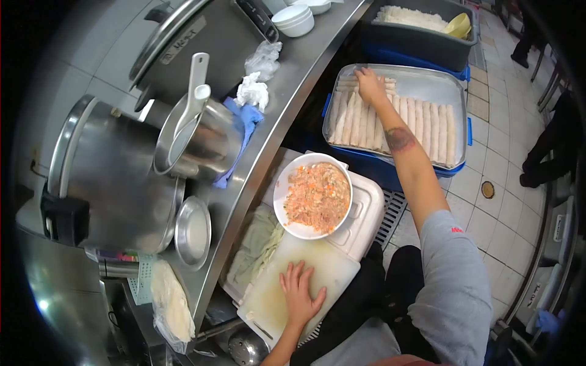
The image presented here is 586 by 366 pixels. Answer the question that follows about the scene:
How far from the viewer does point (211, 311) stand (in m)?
0.948

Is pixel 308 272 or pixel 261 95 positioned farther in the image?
pixel 308 272

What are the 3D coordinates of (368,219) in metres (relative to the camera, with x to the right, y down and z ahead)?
(0.152, 0.063, 0.417)

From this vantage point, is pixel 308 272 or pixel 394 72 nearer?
pixel 308 272

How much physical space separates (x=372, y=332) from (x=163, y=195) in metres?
0.554

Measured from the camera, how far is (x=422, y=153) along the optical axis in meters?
0.308

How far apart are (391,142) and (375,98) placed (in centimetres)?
12.9

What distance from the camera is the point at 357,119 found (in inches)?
21.31

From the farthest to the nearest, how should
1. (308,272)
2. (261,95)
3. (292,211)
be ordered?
(292,211) > (308,272) > (261,95)

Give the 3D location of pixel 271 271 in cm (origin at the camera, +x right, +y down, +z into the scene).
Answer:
(-8.8, 21.9, 48.6)

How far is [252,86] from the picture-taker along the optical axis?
13.31 inches

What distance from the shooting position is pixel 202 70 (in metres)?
0.249

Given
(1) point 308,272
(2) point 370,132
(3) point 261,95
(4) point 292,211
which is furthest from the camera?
(2) point 370,132

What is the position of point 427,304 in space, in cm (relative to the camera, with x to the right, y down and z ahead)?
(13.8, 12.5, 14.6)

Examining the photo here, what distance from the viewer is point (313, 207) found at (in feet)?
1.449

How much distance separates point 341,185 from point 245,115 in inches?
10.18

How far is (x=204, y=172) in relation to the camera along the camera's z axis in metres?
0.373

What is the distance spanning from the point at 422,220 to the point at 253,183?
30.8cm

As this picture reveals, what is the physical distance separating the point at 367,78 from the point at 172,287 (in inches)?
30.80

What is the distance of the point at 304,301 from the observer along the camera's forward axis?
38.3 cm

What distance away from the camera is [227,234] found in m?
0.346

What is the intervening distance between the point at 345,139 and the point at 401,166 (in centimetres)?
24.3
